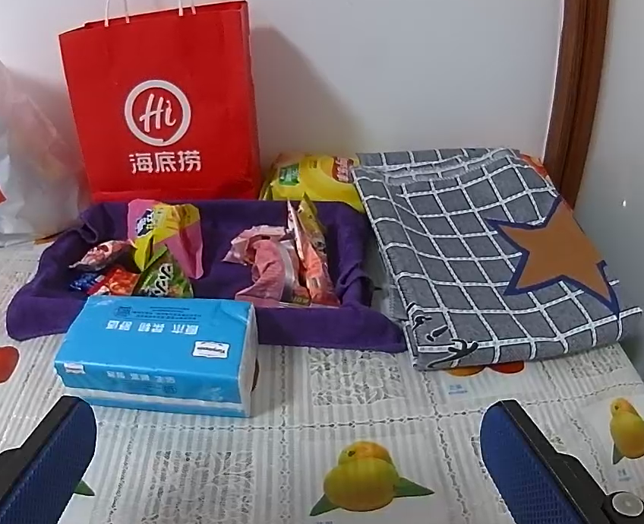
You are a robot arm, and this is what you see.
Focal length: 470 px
The distance from the camera to point [137, 136] is twenty-one inches.
Measured from the camera, point [74, 458] is four inches away.
As the crow flies, point [493, 14] to point [74, 458] is twenty-eight inches.
A straight line from point [437, 468] to point [606, 192] would be twenty inches long.
In camera coordinates, point [148, 270] has a depth of sixteen inches.
